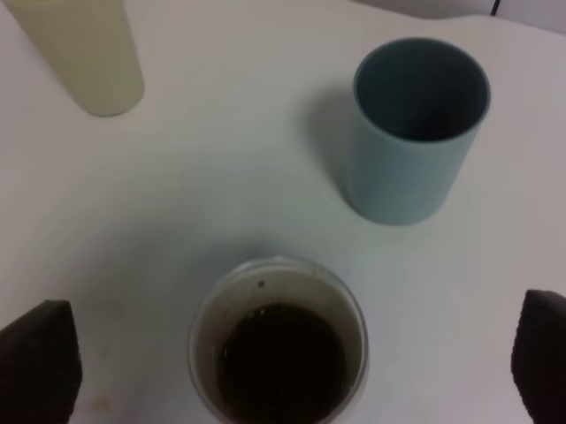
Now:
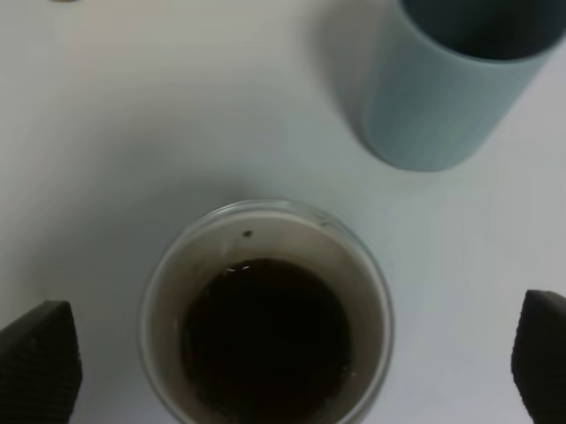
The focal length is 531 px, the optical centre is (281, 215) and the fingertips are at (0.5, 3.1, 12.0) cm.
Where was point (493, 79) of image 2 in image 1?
[436, 155]
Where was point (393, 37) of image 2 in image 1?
[358, 131]
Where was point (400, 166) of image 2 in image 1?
[380, 221]
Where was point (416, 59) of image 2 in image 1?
[377, 146]
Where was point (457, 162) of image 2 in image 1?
[425, 215]
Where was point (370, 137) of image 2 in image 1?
[354, 200]
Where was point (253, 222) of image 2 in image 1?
[264, 275]
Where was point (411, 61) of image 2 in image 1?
[373, 147]
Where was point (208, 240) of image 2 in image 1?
[232, 292]
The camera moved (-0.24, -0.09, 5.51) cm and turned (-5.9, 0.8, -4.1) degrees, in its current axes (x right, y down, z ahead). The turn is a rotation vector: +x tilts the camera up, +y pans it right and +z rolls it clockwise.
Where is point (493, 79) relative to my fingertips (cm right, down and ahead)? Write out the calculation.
Same point in image 1: (436, 155)
Lens distortion: small
Without the rotation = (436, 155) rotated by (5.9, -0.8, 4.1) degrees = (436, 110)
Shift in x = 436 - 493 = -57 px
Pixels from centre = 436 - 281 = 155 px
Depth = (focal length * move right - pixels from centre * move ahead) / shift = (531 * (-0.24) - 155 * 5.51) / (-57) = (-127.44 - 854.05) / (-57) = -981.49 / (-57) = 17.2 cm
Right of the camera = (x - centre x) * depth / focal length = (493 - 281) * 17.2 / 531 = 6.9 cm
Down from the camera = (y - centre y) * depth / focal length = (79 - 215) * 17.2 / 531 = -4.4 cm
From the fingertips = (right, down, depth) - fingertips = (6.9, -4.4, 17.2) - (0.5, 3.1, 12.0) = (6.4, -7.5, 5.2) cm
Between the fingers? no
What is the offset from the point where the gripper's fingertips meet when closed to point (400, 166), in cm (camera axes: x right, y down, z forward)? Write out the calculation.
Same point in image 1: (380, 221)
Lens distortion: small
Without the rotation = (380, 221) rotated by (5.9, -0.8, 4.1) degrees = (374, 173)
Shift in x = 374 - 400 = -26 px
Pixels from centre = 374 - 281 = 93 px
Depth = (focal length * move right - pixels from centre * move ahead) / shift = (531 * (-0.24) - 93 * 5.51) / (-26) = (-127.44 - 512.43) / (-26) = -639.87 / (-26) = 24.6 cm
Right of the camera = (x - centre x) * depth / focal length = (400 - 281) * 24.6 / 531 = 5.5 cm
Down from the camera = (y - centre y) * depth / focal length = (166 - 215) * 24.6 / 531 = -2.3 cm
From the fingertips = (right, down, depth) - fingertips = (5.5, -2.3, 24.6) - (0.5, 3.1, 12.0) = (5.0, -5.4, 12.6) cm
Between the fingers? no
